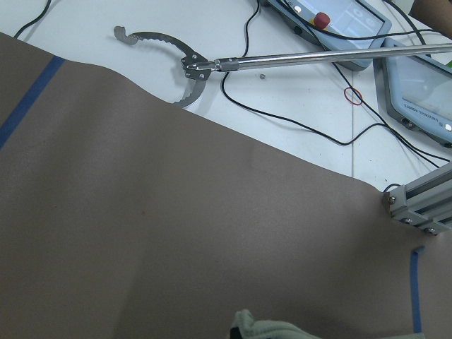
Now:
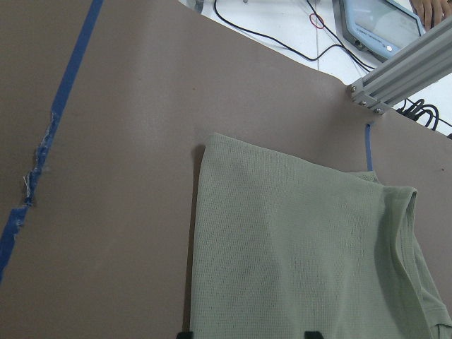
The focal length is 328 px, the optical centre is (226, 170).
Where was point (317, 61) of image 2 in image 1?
[351, 145]
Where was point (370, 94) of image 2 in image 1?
[417, 211]
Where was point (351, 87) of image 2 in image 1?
[389, 196]
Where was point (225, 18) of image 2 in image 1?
[234, 98]
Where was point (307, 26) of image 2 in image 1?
[340, 103]
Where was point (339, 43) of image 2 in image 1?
[381, 122]
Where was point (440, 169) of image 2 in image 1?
out of view
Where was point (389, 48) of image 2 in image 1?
[448, 127]
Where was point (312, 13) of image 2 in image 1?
[347, 87]
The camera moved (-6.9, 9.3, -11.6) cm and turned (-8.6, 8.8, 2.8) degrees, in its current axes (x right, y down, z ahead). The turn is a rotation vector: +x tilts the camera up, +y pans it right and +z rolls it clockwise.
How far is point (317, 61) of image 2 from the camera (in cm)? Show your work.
Match in image 1: (351, 145)
Lens distortion: small
Without the rotation = (351, 145) rotated by (8.6, -8.8, -2.8) degrees = (296, 92)
Parallax in y = 92 - 61 = 31 px
Pixels from centre = 92 - 170 = -78 px
Depth = (focal length × move down - pixels from centre × move ahead) / parallax = (328 × 9.3 - (-78) × (-11.6)) / 31 = (3050.4 - 904.8) / 31 = 2145.6 / 31 = 69.2 cm
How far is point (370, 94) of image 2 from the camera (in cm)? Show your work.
Match in image 1: (417, 211)
Lens distortion: small
Without the rotation = (417, 211) rotated by (8.6, -8.8, -2.8) degrees = (354, 153)
Parallax in y = 153 - 94 = 59 px
Pixels from centre = 153 - 170 = -17 px
Depth = (focal length × move down - pixels from centre × move ahead) / parallax = (328 × 9.3 - (-17) × (-11.6)) / 59 = (3050.4 - 197.2) / 59 = 2853.2 / 59 = 48.4 cm
